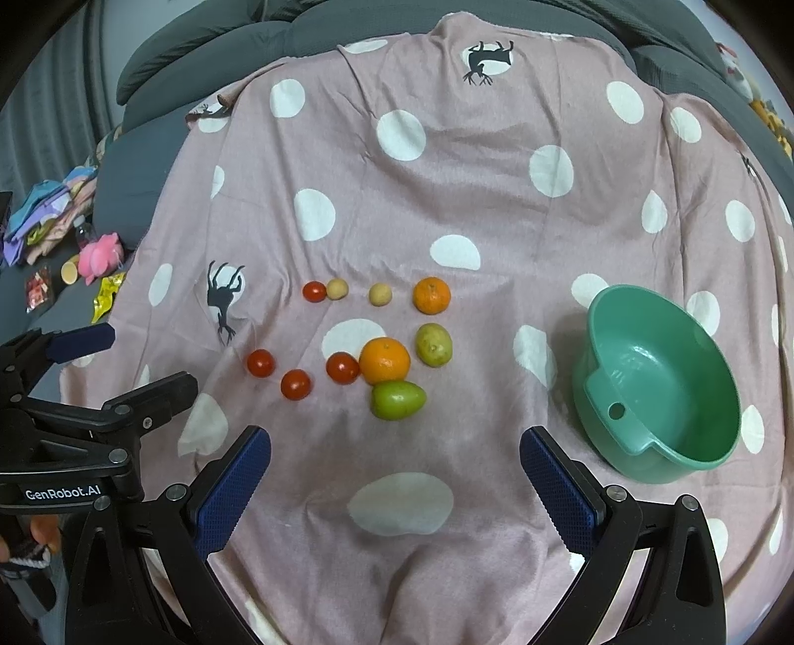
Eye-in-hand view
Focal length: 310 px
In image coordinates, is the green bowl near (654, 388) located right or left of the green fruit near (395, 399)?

right

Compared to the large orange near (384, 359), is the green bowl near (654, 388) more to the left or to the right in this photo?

right

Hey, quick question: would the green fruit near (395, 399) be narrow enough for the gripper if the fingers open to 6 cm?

yes

